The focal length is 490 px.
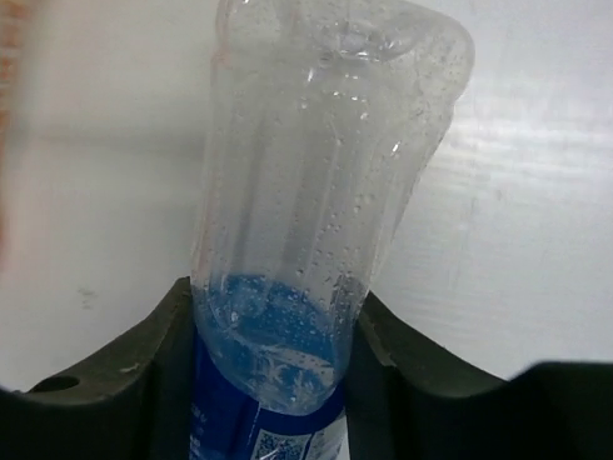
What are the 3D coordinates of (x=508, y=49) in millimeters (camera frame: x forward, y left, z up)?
(178, -72, 65)

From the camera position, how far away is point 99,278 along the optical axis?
0.699ft

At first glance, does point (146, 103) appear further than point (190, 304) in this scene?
Yes

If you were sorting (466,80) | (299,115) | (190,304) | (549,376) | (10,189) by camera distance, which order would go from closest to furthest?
(549,376) → (190,304) → (299,115) → (466,80) → (10,189)

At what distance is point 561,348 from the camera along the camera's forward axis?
0.632ft

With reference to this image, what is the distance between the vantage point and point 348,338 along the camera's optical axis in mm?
97

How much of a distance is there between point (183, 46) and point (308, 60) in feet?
0.20

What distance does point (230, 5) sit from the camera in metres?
0.18

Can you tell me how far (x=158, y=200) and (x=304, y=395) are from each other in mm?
122

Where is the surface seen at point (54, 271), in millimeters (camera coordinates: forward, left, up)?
(216, 114, -19)

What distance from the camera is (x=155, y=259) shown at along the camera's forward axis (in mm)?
208

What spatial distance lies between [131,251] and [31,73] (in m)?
0.09

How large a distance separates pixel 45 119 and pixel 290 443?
172 mm

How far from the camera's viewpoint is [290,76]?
0.16 meters

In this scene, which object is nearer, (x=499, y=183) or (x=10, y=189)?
(x=499, y=183)

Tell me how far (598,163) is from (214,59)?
14.7 cm

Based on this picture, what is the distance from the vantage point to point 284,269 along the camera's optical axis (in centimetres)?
14.0

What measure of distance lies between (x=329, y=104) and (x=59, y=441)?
0.14 metres

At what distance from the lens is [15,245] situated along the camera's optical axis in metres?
0.22

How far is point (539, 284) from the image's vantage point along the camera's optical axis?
0.19 metres

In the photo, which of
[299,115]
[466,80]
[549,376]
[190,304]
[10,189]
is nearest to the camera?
[549,376]

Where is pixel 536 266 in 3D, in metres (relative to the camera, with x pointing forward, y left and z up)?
(0.189, -0.085, -0.014)

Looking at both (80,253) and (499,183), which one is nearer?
(499,183)
